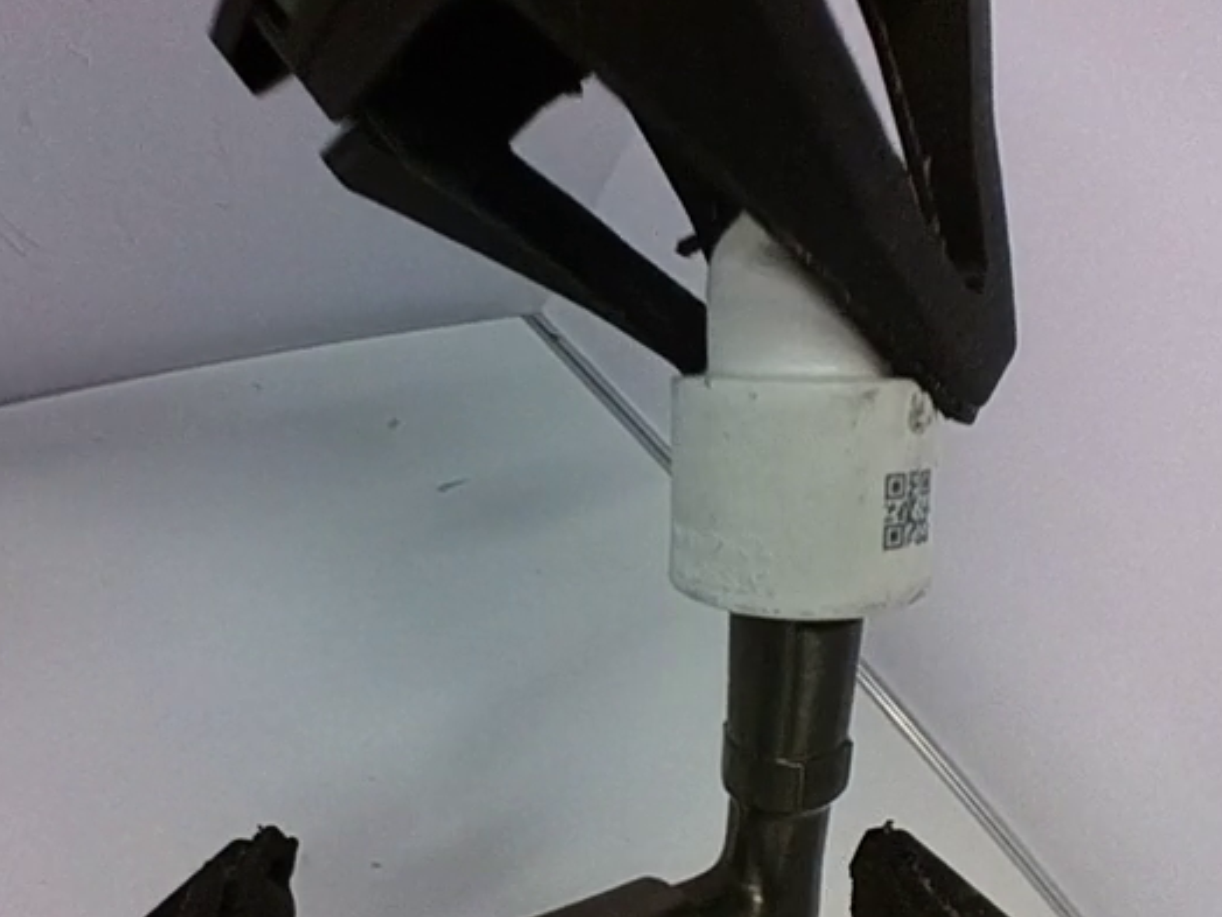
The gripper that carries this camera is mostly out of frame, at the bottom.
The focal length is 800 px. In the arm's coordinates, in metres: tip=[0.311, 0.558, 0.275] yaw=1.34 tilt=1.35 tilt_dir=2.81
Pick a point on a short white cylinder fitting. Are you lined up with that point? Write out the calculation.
Short white cylinder fitting: pixel (803, 451)
Where the gripper would land if lowered straight down: (549, 910)
Gap right in the image ≈ 0.006 m
Gap up in the image ≈ 0.032 m
Image right, in the arm's axes = (cos(yaw), sin(yaw)) = (cos(1.34), sin(1.34)) = (0.229, 0.973)
Image up, in the arm's axes = (-sin(yaw), cos(yaw)) = (-0.973, 0.229)
Move = gap right × image right + gap up × image up = 0.006 × (0.229, 0.973) + 0.032 × (-0.973, 0.229) = (-0.030, 0.013) m
Goal = tip + move = (0.311, 0.558) + (-0.030, 0.013) = (0.281, 0.571) m
Distance to move = √((-0.030)² + 0.013²) = 0.033 m
Lined up (within 0.02 m)? 0.033 ≥ 0.02, so no
